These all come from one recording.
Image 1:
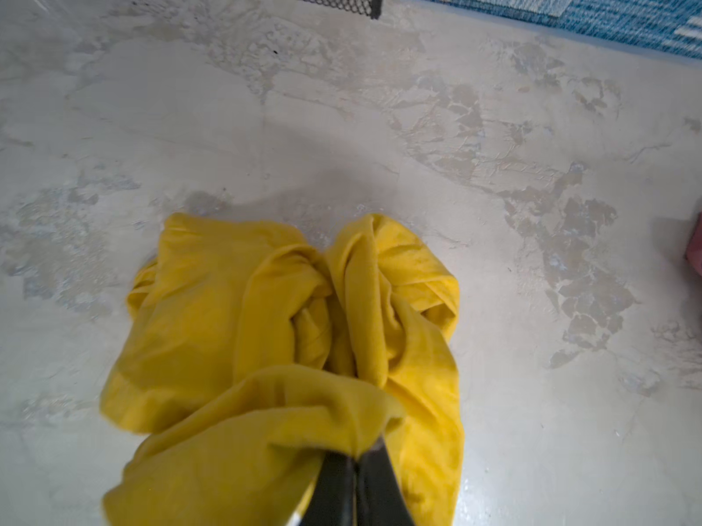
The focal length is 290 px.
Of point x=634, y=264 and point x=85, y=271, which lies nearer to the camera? point x=85, y=271
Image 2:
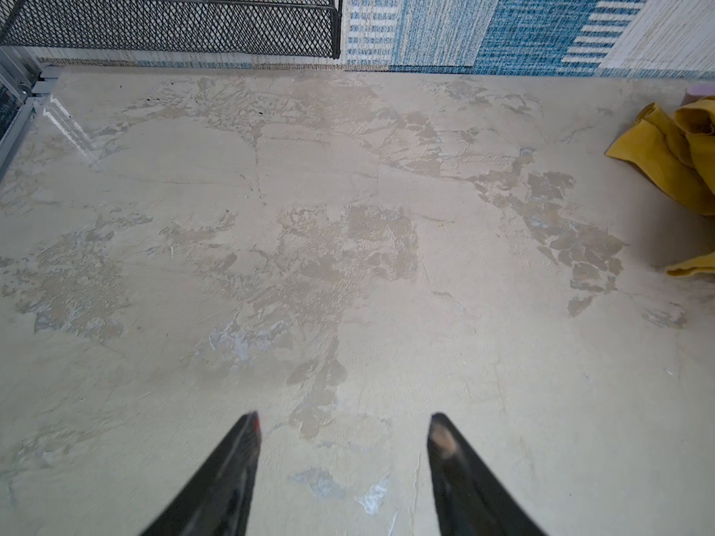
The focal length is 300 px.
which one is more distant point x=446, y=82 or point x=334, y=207 point x=446, y=82
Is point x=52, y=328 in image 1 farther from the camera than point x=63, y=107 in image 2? no
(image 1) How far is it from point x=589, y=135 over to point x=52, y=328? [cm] about 54.7 cm
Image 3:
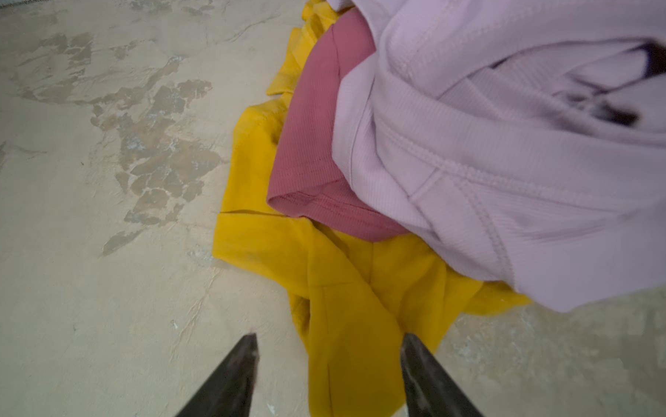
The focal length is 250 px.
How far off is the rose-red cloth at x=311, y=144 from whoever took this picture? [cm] about 16.5 cm
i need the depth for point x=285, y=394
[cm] about 15.4 cm
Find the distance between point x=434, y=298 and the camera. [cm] about 14.0 cm
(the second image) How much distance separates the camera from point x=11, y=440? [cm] about 20.8 cm
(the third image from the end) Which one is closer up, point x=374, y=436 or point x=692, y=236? point x=374, y=436
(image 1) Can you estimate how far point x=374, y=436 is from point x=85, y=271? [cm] about 29.9 cm
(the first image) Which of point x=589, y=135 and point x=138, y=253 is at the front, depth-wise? point x=138, y=253
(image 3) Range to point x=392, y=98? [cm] about 11.9 cm
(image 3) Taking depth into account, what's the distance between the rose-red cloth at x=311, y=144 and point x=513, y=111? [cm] about 10.7 cm
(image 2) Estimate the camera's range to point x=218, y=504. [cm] about 6.6 cm
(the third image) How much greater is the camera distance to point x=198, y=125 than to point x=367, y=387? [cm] about 11.3 cm
